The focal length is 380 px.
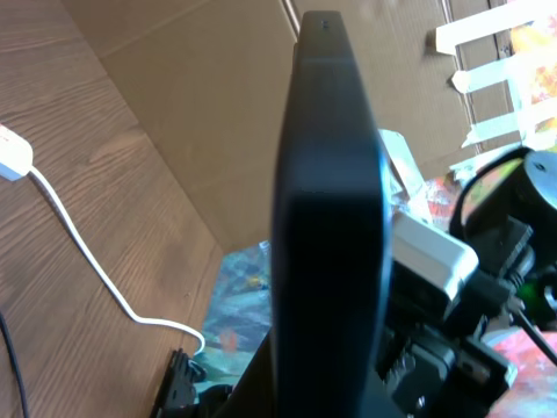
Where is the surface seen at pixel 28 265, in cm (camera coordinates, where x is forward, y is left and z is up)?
(52.2, 33.8, -7.6)

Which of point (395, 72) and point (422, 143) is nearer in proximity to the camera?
point (395, 72)

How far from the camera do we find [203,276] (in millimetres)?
946

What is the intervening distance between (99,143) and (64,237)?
241 millimetres

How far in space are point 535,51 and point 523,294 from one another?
82.0 cm

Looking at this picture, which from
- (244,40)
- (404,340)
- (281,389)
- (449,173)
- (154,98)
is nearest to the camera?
(281,389)

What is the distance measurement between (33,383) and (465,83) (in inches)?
38.91

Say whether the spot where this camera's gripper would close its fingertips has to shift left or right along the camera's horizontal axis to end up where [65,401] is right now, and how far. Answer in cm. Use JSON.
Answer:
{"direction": "left", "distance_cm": 28.0}

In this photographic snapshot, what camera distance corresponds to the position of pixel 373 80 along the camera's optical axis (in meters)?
0.88

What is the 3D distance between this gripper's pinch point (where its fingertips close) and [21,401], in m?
0.50

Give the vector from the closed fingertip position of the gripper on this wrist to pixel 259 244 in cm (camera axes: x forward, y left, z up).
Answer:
(101.0, 5.8, -6.9)

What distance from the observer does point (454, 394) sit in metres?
0.21

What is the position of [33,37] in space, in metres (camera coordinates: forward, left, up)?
(0.695, 0.441, 0.308)

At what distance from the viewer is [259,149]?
963mm

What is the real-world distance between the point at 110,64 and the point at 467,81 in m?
0.83

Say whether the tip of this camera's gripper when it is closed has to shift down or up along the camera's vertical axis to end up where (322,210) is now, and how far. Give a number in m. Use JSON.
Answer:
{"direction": "up", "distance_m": 0.034}

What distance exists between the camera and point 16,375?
45.4cm

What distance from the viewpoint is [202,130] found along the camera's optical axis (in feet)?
3.09

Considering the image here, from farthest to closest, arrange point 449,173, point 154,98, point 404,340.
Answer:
point 449,173 → point 154,98 → point 404,340

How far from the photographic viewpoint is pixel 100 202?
27.54 inches

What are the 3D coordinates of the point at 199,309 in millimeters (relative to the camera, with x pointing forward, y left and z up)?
(868, 180, -229)

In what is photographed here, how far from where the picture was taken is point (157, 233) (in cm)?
82.7

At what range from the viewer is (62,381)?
50.4 centimetres

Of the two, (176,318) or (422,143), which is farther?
(422,143)

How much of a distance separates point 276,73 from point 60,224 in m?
0.55

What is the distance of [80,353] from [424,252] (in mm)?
548
